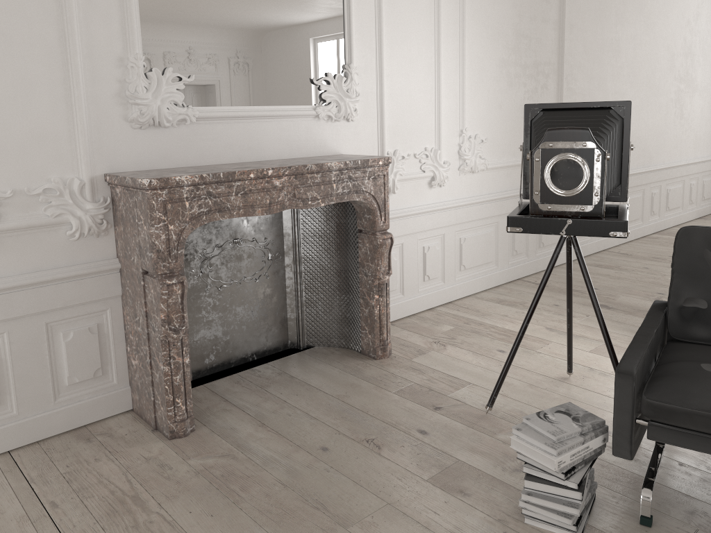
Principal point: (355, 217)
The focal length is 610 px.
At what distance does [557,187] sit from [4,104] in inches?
96.9

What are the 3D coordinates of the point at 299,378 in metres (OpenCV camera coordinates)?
(-0.32, 0.93, 3.54)

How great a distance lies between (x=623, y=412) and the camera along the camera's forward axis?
7.08 ft

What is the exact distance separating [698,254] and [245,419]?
225cm

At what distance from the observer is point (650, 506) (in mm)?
2196

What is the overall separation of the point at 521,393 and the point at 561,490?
1145 millimetres

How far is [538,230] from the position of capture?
2.77m

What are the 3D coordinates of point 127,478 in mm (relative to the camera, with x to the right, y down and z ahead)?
(-964, 1104, 2594)

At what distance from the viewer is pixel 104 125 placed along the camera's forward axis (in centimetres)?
298

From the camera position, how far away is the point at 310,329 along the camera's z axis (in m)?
4.00

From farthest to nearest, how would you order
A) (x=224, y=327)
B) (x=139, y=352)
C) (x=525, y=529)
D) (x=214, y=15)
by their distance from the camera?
(x=224, y=327), (x=214, y=15), (x=139, y=352), (x=525, y=529)

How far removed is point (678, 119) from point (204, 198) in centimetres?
669

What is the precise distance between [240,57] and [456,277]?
2.49 m

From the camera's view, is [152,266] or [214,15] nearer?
[152,266]

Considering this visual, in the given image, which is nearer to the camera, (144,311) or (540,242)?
(144,311)

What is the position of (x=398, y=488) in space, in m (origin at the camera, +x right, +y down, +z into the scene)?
(0.17, 1.09, 2.47)

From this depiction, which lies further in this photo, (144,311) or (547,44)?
(547,44)

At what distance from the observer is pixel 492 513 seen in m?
2.30

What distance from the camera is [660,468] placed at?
8.41ft

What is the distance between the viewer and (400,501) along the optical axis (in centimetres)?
239

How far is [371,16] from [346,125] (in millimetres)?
748

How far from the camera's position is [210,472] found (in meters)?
2.62

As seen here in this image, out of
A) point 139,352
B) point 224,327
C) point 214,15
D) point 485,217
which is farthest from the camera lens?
point 485,217
